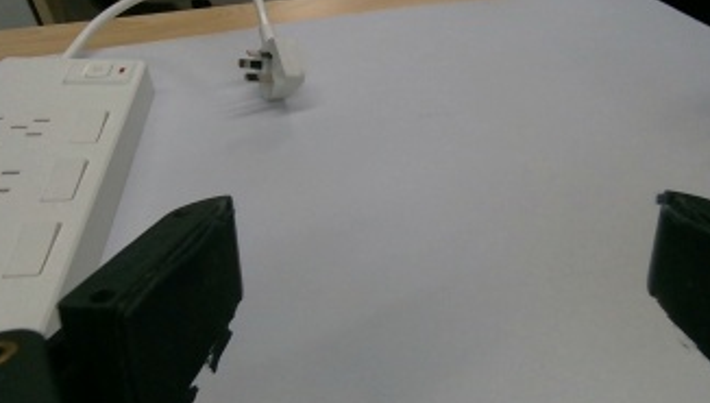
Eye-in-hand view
So how far is the spot at pixel [153, 212] from the spot at pixel [321, 175] in mm? Return JSON.

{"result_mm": 98}

In this picture, how far from the camera is the spot at pixel [292, 393] in mm? Return JSON.

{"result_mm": 206}

Quick one: the spot at pixel [552, 290] or the spot at pixel [321, 175], which is farther out from the camera? Return JSON.

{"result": "spot at pixel [321, 175]"}

Compute the norm of the vector from the spot at pixel [552, 290] to the spot at pixel [329, 236]. [mm] Return JSON.

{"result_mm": 125}

I'm trying to tell which is farther from the camera, the spot at pixel [329, 236] or the spot at pixel [305, 336]. Return JSON.

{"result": "spot at pixel [329, 236]"}

Estimate depth: the spot at pixel [445, 210]. [mm] Return JSON.

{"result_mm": 287}

